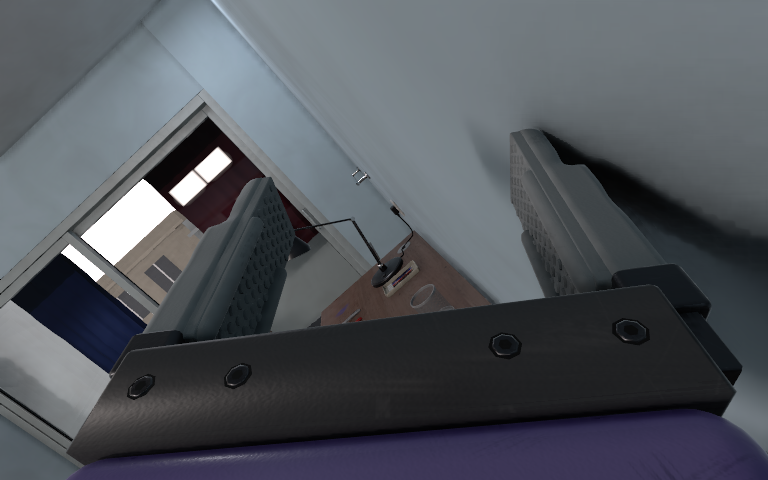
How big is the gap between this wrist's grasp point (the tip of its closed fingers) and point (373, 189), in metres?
2.712

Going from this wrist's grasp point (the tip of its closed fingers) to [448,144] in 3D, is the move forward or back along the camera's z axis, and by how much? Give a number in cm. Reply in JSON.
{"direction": "forward", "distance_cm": 10.0}

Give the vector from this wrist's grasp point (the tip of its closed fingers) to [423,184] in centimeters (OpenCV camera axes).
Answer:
(4.6, -4.9, 34.3)

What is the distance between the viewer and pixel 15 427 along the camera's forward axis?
9.471ft

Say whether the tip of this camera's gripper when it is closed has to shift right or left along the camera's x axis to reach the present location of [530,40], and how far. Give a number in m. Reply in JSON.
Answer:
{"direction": "right", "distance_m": 0.035}

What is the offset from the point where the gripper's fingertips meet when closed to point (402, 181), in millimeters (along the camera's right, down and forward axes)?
(29, -83, 548)

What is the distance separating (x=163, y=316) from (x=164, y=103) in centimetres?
295.4

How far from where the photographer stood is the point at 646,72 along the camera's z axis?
8.0 cm

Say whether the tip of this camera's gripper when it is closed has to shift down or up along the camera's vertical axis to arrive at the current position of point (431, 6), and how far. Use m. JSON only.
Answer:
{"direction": "up", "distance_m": 0.059}

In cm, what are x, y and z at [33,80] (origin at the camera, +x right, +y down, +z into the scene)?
(-189.7, -86.3, 216.4)

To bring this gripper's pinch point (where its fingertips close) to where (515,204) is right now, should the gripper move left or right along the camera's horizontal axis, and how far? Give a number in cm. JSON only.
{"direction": "right", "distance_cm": 4.4}

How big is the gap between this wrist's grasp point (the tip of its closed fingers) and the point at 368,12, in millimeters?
99

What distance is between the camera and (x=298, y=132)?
8.829 ft

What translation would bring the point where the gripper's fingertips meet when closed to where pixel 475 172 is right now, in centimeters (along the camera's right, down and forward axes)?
(5.3, -2.2, 9.5)

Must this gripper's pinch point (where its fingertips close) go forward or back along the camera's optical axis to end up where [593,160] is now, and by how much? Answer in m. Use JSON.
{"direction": "back", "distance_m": 0.030}

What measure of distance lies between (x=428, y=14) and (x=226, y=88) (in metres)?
2.790

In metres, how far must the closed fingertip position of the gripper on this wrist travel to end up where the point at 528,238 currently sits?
0.053

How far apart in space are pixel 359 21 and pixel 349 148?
1.315 meters

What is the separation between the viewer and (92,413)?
66mm

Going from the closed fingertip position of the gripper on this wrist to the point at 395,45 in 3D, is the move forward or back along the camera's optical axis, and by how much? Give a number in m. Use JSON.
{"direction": "forward", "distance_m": 0.044}
